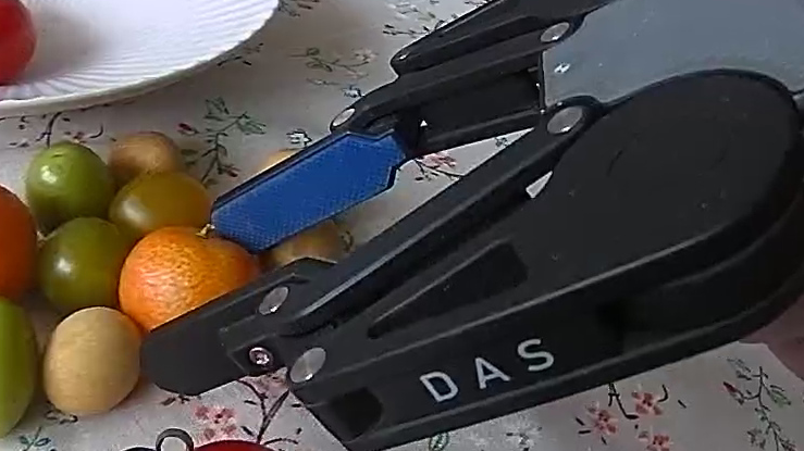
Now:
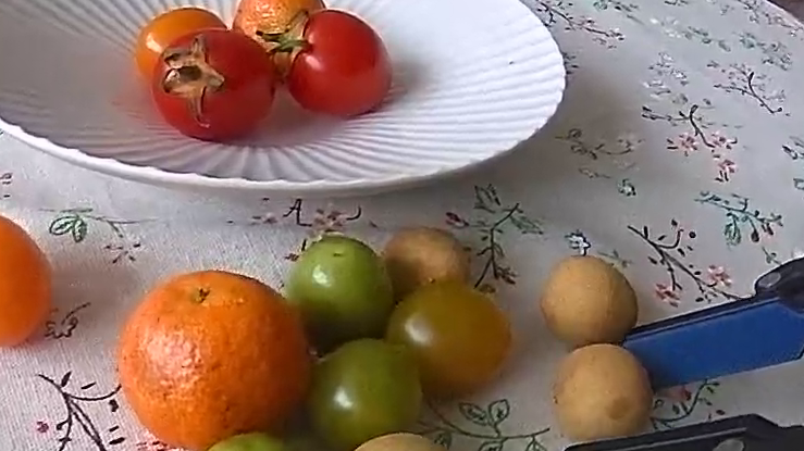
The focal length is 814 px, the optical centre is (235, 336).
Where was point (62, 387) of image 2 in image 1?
out of view
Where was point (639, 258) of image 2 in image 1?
hidden
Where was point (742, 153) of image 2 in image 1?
hidden
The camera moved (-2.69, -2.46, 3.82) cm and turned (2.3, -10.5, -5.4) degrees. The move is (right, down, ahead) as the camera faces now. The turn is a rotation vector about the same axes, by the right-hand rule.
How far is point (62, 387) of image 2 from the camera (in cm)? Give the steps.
In image 1: out of view, so can't triangulate
Estimated depth ≈ 19.5 cm
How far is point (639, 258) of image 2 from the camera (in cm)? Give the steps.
In image 1: hidden, so can't triangulate
Estimated depth ≈ 23.7 cm
